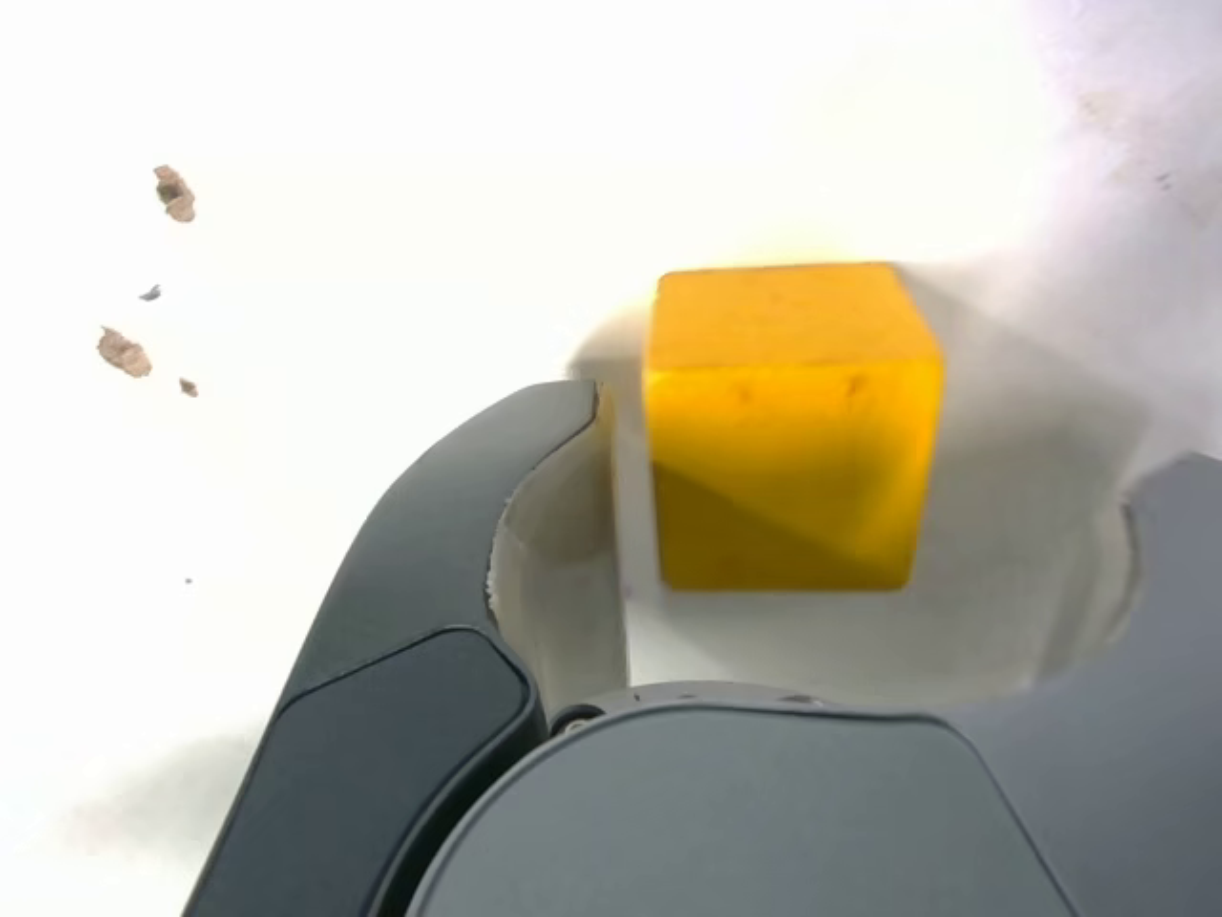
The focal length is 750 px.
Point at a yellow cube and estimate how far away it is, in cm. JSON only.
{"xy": [793, 426], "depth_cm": 9.9}
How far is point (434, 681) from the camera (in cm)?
7.0
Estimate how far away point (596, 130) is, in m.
0.121
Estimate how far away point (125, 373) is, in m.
0.157
